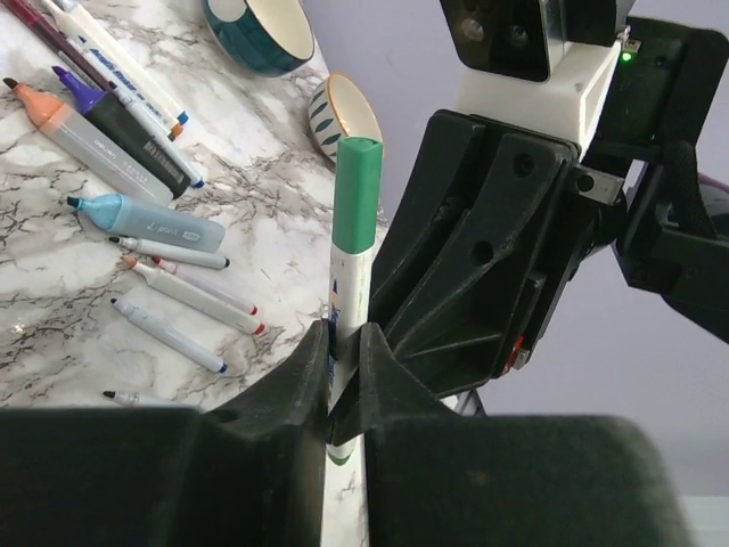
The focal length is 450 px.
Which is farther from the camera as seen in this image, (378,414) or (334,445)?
(334,445)

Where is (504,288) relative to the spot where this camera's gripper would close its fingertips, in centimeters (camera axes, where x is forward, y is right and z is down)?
(2.5, 6.0, -1.5)

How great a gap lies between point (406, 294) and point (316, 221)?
0.317 meters

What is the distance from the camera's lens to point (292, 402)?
0.085m

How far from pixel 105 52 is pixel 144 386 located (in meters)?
0.220

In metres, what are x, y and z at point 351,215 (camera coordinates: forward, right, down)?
(0.123, -0.004, -0.017)

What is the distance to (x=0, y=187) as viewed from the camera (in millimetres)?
224

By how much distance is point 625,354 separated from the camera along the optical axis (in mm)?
587

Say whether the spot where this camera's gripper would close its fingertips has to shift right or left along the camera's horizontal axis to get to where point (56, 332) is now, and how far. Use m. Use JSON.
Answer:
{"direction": "left", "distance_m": 0.152}

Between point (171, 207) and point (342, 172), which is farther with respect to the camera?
point (171, 207)

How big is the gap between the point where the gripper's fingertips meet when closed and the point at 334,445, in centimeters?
3.9

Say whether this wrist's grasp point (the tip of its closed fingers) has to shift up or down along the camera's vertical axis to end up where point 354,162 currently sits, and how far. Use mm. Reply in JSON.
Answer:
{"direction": "up", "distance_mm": 49}

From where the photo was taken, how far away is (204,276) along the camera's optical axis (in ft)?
1.046

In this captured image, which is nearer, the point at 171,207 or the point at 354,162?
the point at 354,162

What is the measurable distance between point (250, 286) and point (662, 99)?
0.289 meters

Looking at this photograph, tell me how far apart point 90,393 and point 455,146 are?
0.711 feet

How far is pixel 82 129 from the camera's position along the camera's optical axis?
258 mm

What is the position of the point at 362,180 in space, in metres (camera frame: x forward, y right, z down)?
(0.118, -0.001, -0.026)

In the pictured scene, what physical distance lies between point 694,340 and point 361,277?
0.587 m

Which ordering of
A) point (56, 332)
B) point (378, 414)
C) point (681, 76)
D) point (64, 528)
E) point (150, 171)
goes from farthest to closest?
point (150, 171) > point (56, 332) > point (681, 76) > point (378, 414) > point (64, 528)

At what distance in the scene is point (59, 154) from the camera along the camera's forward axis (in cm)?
25.6

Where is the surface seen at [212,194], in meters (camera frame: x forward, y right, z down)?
(0.352, -0.123, -0.067)

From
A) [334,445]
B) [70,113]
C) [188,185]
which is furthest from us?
[188,185]

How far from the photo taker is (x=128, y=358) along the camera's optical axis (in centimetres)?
25.3

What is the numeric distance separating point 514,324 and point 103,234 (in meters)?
0.236

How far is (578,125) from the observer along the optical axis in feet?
0.526

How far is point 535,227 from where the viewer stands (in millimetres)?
160
